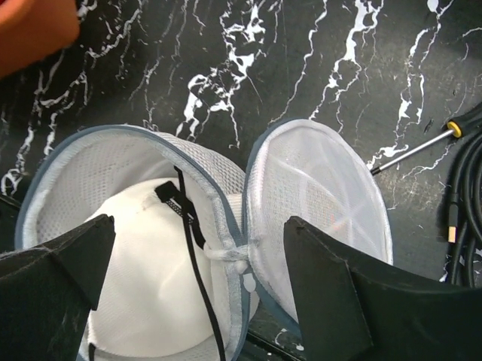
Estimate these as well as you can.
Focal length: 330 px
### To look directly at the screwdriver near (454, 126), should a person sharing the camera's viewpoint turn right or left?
Right

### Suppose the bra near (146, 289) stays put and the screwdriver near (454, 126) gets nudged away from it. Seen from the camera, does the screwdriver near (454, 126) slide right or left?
Right

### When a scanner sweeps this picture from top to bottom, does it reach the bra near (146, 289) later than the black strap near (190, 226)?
Yes

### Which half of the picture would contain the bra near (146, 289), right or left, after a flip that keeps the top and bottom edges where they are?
Right

